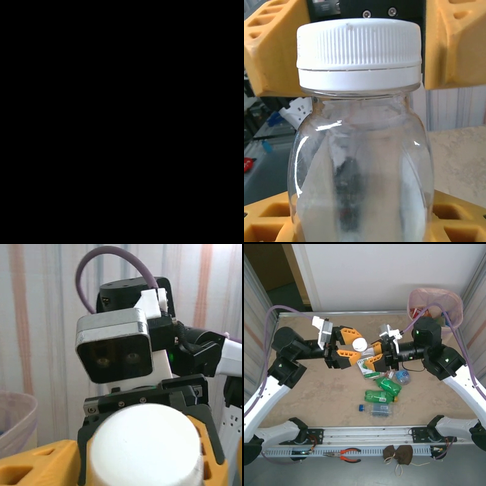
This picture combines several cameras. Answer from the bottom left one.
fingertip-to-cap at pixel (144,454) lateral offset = Left 0.4 centimetres.
